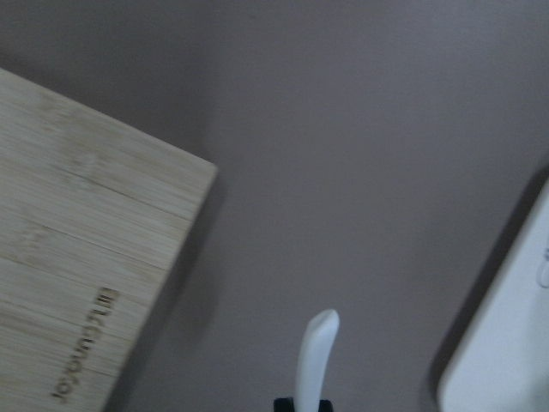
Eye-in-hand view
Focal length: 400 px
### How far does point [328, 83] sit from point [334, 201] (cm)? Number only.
7.3

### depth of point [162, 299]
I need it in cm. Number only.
24.1

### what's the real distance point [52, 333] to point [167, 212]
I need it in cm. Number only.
9.0

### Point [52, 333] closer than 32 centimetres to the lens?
Yes

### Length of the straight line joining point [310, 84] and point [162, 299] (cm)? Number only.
15.8

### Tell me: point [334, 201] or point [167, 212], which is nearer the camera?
point [167, 212]

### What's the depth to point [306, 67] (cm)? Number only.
24.1

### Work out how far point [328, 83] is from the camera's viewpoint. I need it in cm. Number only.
24.5

